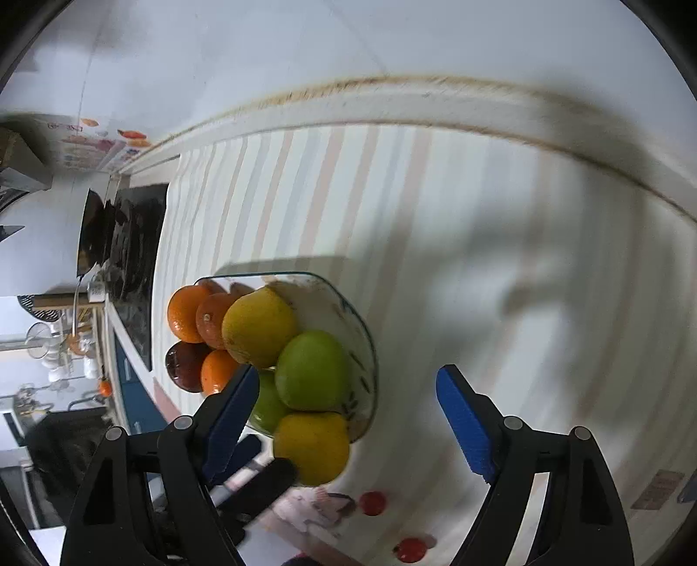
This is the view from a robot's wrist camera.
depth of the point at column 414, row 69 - 12.6 cm
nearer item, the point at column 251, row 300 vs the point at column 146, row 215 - the point at column 251, row 300
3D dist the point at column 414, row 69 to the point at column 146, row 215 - 60.1 cm
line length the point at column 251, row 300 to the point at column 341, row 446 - 12.5 cm
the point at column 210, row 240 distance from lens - 31.8 cm
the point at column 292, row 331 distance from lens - 20.4 cm
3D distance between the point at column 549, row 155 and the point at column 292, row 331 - 23.7 cm
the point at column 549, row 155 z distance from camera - 13.2 cm
